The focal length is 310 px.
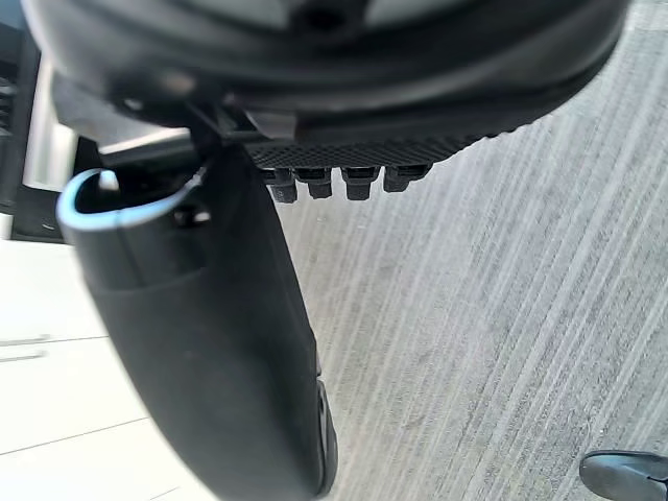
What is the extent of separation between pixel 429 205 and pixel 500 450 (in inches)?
19.80

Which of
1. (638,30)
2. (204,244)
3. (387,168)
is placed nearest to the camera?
(204,244)

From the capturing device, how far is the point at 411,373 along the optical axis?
0.711 m

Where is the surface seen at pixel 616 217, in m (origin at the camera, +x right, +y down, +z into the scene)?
(0.443, -0.057, 0.496)

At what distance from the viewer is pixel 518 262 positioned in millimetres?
585

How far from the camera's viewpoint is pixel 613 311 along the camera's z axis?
19.28 inches

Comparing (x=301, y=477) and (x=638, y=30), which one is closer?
(x=301, y=477)

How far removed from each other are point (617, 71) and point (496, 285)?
405 mm

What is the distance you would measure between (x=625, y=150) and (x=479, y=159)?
0.229 metres

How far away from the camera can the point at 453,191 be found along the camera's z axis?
67.9 cm

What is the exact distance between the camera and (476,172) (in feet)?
2.133

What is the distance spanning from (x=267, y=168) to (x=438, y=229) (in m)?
0.655

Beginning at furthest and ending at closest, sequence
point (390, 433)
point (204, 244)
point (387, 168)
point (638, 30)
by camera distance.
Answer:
point (390, 433) > point (638, 30) > point (387, 168) > point (204, 244)

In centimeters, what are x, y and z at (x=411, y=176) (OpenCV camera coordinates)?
(2.7, -2.9, 11.7)

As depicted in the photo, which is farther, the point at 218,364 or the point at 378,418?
the point at 378,418

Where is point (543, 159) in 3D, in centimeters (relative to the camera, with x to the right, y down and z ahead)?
(37.3, -17.1, 57.0)

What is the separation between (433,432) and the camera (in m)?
0.666

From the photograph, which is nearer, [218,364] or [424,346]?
[218,364]

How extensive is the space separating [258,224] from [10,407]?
133.3 cm

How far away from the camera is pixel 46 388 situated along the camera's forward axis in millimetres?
945

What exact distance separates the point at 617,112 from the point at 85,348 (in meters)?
1.452

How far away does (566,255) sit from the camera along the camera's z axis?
536 millimetres

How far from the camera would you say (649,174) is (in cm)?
47.3
